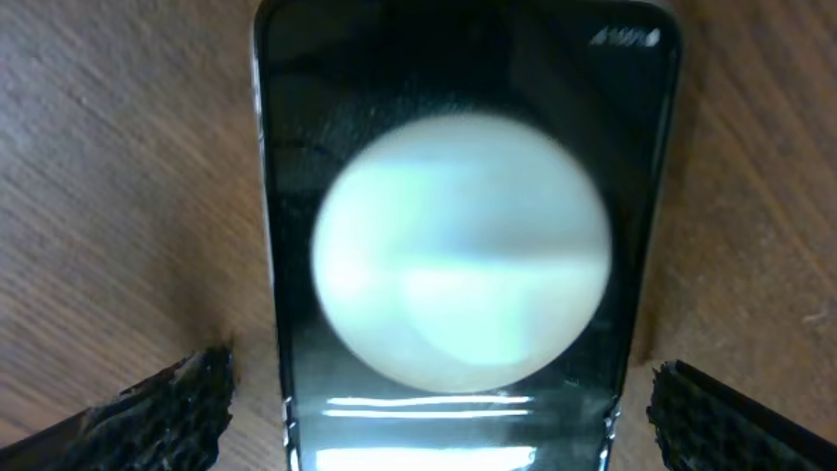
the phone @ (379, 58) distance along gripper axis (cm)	1.1
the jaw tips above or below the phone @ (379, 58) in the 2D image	below
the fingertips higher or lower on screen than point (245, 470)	higher
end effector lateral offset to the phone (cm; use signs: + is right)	-1.1
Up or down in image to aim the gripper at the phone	up
